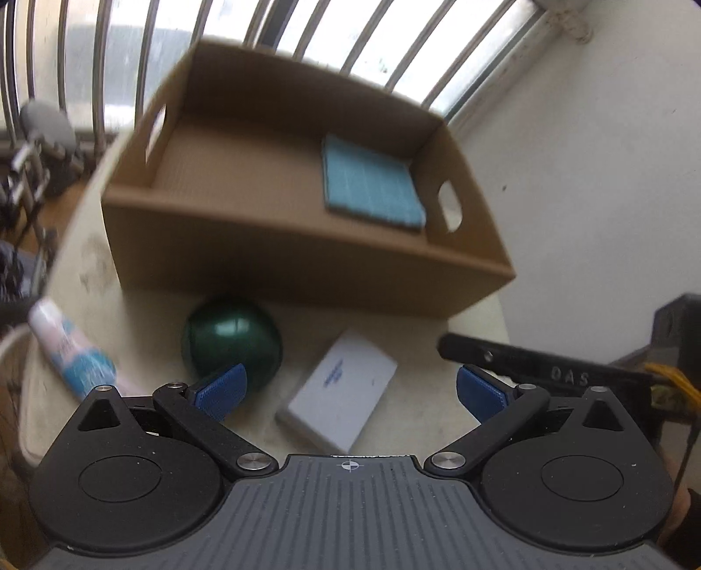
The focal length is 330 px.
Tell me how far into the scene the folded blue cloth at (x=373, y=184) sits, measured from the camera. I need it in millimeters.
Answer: That's 414 millimeters.
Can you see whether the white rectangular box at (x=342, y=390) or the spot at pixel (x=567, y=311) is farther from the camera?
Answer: the spot at pixel (x=567, y=311)
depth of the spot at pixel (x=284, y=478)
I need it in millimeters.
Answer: Somewhere near 57 millimeters.
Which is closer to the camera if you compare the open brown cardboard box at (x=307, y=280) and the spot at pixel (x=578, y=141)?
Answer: Looks like the open brown cardboard box at (x=307, y=280).
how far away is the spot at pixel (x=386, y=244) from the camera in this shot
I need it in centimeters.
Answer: The depth is 22.2 centimeters.
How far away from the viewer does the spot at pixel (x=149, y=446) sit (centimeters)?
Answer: Somewhere near 6.0 centimeters.
